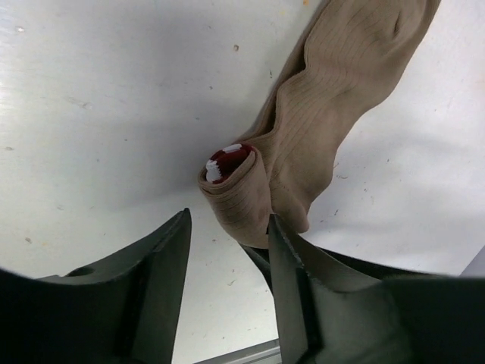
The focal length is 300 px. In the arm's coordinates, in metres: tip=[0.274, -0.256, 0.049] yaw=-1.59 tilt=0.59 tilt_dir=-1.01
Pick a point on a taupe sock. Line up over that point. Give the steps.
Taupe sock: pixel (345, 91)
Spot straight below the gripper: (221, 208)
Gap right in the picture ≈ 0.095 m
Gap up in the picture ≈ 0.045 m
Picture right, in the arm's axes = (cos(yaw), sin(yaw)) = (cos(-1.59), sin(-1.59)) = (-0.019, -1.000)
Picture up, in the arm's axes = (-sin(yaw), cos(yaw)) = (1.000, -0.019)
Move = gap right × picture right + gap up × picture up = 0.095 × (-0.019, -1.000) + 0.045 × (1.000, -0.019) = (0.043, -0.096) m
Target = tip + move = (0.274, -0.256) + (0.043, -0.096) = (0.317, -0.352) m
Distance to move = √(0.043² + (-0.096)²) = 0.105 m
Already lined up (within 0.02 m)? 0.105 ≥ 0.02, so no
